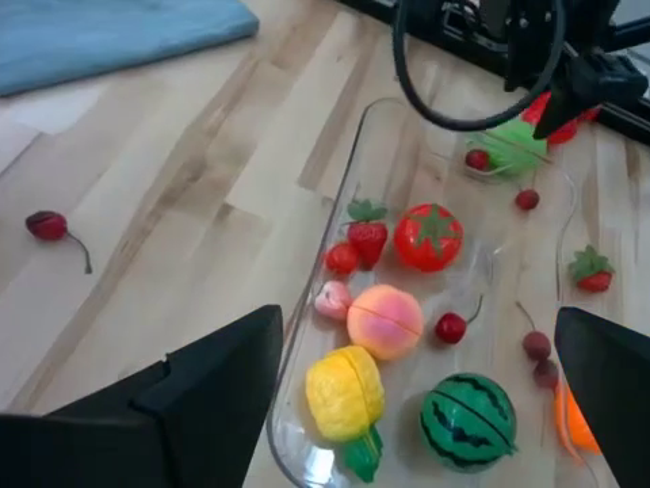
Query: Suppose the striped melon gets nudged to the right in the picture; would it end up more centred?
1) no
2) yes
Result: 1)
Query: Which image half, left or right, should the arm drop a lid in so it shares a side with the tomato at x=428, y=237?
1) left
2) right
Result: 2)
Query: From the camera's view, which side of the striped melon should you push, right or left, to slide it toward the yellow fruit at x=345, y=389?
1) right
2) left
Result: 1)
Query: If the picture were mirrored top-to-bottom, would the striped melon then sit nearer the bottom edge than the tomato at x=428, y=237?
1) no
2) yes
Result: 1)
